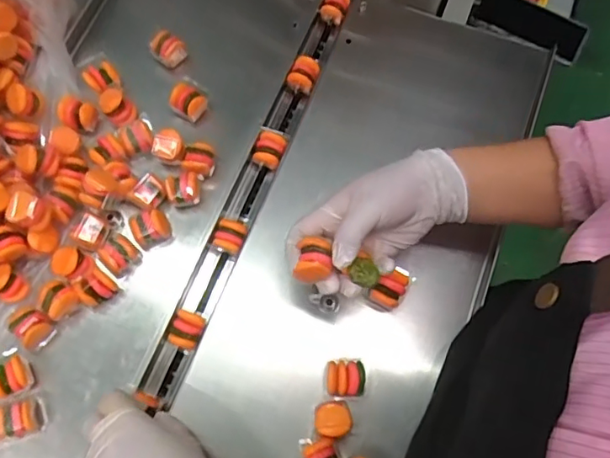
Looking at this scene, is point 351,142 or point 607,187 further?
point 351,142

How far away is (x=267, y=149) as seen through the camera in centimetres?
58.0

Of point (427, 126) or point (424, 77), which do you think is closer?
point (424, 77)

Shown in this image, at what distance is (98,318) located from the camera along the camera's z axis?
521 mm

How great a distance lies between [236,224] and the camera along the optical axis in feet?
1.801

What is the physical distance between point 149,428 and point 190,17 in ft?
2.097

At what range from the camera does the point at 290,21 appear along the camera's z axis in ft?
2.678

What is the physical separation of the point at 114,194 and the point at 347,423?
0.303m

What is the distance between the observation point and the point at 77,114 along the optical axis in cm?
55.8

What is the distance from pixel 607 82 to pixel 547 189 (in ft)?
4.410

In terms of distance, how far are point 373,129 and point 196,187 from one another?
0.615 m

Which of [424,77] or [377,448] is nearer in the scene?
[377,448]

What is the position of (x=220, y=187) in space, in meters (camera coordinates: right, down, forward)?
(-0.089, -0.044, 0.579)

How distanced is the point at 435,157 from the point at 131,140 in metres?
0.300

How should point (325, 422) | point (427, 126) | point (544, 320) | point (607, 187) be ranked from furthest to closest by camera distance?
point (427, 126) > point (325, 422) > point (607, 187) > point (544, 320)

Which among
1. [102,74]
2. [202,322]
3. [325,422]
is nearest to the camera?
[325,422]

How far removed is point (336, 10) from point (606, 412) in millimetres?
523

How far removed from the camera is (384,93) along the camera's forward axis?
959mm

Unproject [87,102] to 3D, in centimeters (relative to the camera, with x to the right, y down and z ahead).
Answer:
(-23.0, -13.4, 57.7)

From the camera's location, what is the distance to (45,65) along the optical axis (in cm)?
56.7

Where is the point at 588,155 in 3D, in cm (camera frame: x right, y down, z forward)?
(22.0, -5.7, 42.6)

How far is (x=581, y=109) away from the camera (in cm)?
161.4

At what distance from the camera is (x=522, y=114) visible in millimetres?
907
